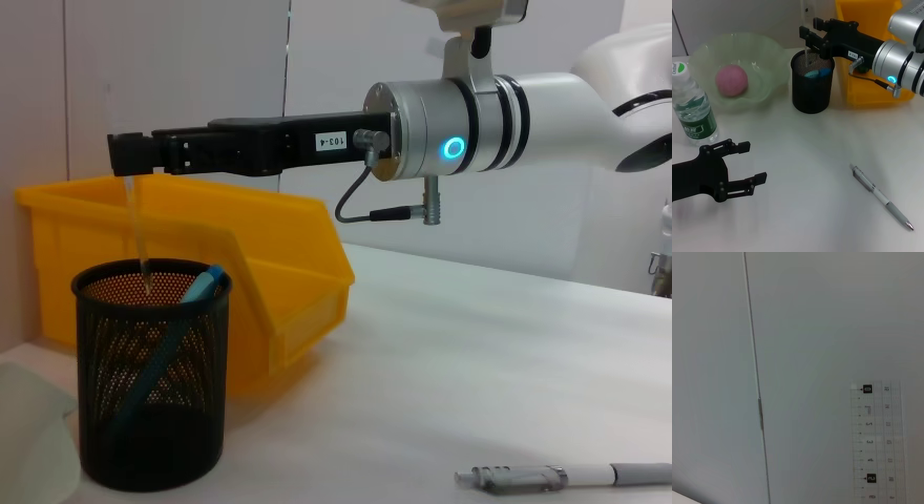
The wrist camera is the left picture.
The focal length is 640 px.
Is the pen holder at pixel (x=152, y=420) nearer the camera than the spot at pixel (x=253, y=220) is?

yes

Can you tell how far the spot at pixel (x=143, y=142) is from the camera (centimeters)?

It's roughly 32.6 cm from the lens.

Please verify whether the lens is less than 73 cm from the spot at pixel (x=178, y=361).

yes

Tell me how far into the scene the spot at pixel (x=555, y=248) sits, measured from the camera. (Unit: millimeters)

Close to 815 mm.

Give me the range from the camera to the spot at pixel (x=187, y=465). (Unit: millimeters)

That's 342 mm.

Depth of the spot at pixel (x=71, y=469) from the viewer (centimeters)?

The camera is 25.4 cm from the spot at pixel (x=71, y=469).

